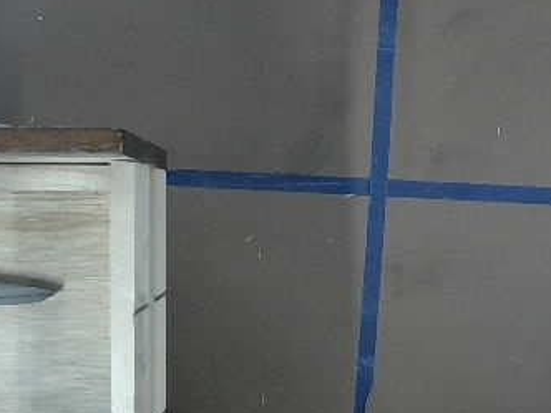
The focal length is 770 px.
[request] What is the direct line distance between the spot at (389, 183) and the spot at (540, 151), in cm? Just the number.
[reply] 9
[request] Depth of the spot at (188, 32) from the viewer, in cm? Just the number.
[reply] 44
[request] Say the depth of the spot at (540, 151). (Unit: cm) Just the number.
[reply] 43
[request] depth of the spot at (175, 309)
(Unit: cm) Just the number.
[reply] 45
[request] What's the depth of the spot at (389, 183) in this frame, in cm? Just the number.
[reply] 44
